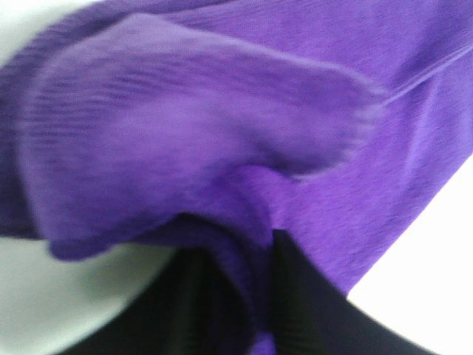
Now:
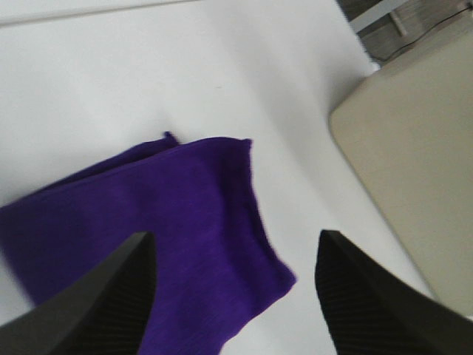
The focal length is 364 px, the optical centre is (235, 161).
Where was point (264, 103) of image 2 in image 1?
out of view
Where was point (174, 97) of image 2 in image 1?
out of view
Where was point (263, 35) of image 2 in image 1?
out of view
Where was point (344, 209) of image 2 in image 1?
out of view
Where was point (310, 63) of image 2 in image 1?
out of view
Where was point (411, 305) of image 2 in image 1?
on the gripper
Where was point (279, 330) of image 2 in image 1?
out of view
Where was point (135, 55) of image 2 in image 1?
out of view
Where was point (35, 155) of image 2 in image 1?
out of view
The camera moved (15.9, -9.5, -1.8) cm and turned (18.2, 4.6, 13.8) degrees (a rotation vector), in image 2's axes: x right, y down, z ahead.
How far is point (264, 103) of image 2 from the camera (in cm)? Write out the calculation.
Match in image 1: out of view, so can't triangulate
Depth by eye ~ 38.6 cm
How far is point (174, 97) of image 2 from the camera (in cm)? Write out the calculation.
Match in image 1: out of view, so can't triangulate
Depth by eye ~ 31.4 cm
